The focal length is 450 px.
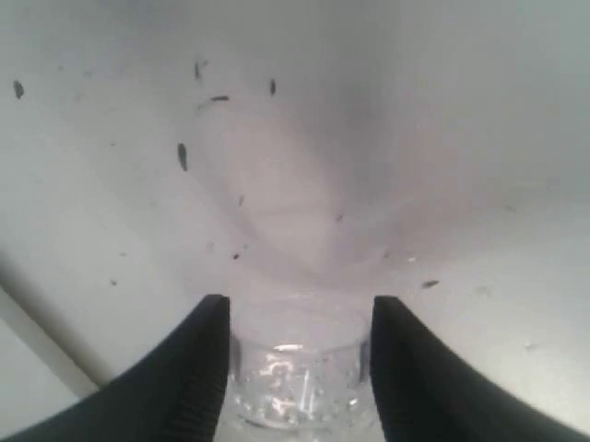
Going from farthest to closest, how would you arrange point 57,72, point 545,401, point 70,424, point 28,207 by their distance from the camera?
1. point 28,207
2. point 545,401
3. point 57,72
4. point 70,424

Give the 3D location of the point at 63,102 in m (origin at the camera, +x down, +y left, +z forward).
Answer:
(-0.028, 0.066, 0.130)

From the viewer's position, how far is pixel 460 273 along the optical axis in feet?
0.415

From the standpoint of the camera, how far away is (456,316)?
0.444ft

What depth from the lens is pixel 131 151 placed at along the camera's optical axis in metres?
0.134

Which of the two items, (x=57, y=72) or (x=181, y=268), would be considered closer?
(x=57, y=72)

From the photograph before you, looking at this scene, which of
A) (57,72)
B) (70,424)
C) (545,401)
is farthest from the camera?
(545,401)

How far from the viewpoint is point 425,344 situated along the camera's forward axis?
0.090 metres

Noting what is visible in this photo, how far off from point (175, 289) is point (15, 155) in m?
0.070

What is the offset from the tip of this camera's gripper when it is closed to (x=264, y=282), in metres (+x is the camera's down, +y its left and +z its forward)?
(-0.004, 0.012, 0.034)

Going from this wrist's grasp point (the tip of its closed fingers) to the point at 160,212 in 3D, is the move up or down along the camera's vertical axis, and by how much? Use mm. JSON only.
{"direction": "up", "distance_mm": 28}

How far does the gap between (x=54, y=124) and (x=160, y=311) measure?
3.27 inches

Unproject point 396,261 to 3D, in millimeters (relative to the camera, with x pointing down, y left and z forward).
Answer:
(17, -30, 131)

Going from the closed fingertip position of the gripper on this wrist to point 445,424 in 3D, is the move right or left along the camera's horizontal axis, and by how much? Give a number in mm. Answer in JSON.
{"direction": "right", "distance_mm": 20}

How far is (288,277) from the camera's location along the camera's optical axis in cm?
14.9

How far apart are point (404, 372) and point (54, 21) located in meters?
0.116

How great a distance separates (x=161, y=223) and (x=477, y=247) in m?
0.096

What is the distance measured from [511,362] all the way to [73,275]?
16.3cm

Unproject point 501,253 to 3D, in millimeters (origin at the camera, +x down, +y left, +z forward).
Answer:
(14, -54, 119)

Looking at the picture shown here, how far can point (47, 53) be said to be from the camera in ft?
0.399

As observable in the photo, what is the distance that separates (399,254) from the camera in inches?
5.09

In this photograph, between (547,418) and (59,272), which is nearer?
(547,418)

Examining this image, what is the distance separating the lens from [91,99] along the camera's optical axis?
127mm

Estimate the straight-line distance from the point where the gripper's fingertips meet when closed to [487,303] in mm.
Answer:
54

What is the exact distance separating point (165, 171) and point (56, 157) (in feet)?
0.126

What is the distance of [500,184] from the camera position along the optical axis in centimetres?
10.9

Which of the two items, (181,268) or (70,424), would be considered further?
(181,268)
